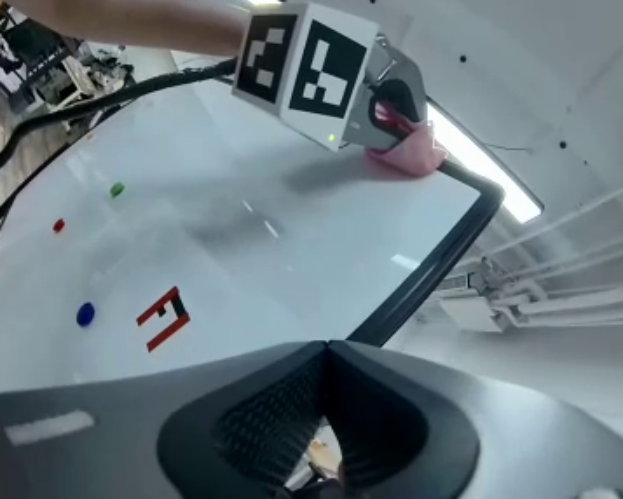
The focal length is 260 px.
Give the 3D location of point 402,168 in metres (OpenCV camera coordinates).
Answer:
(0.093, -0.082, 0.252)

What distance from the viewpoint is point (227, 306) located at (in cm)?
22.5

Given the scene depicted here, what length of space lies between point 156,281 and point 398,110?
312 millimetres

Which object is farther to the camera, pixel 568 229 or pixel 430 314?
pixel 430 314

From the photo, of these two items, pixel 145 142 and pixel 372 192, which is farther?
pixel 145 142

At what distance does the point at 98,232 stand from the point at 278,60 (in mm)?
387

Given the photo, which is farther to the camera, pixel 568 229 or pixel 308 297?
pixel 568 229

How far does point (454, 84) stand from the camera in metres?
1.804

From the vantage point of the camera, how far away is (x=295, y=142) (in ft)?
1.112

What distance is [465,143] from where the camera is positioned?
4.256 ft

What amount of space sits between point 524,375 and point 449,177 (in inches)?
104.30

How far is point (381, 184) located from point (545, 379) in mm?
2532

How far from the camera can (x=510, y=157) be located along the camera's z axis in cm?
183.4

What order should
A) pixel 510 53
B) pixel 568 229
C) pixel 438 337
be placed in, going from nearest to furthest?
pixel 510 53, pixel 568 229, pixel 438 337

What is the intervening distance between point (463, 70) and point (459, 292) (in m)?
2.286

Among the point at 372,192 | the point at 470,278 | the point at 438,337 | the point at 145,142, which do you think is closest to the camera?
the point at 372,192

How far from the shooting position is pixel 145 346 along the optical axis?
0.222 metres

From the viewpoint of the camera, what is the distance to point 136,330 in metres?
0.234

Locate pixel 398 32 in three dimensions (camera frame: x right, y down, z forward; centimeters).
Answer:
(78.2, -194.8, 183.3)

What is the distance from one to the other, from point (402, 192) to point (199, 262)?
0.703ft

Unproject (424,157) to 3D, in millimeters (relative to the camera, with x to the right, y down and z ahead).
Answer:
(114, -90, 240)

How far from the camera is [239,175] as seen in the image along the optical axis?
0.325 meters

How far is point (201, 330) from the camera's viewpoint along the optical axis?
0.713 feet
